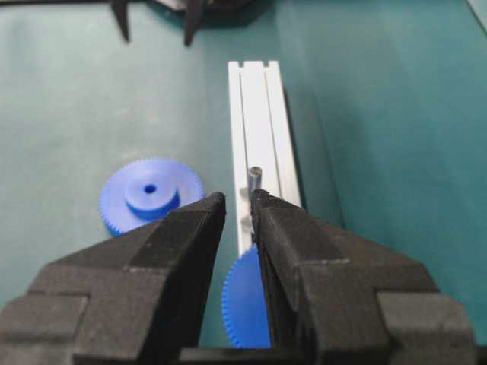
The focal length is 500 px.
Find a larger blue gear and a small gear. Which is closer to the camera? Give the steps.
Larger blue gear: at (151, 186), depth ≈ 47.2 cm
Small gear: at (244, 313), depth ≈ 35.6 cm
Compare the depths: 35.6 < 47.2
Closer to the camera: small gear
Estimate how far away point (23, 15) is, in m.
0.69
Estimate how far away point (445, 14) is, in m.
0.69
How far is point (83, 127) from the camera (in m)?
0.55
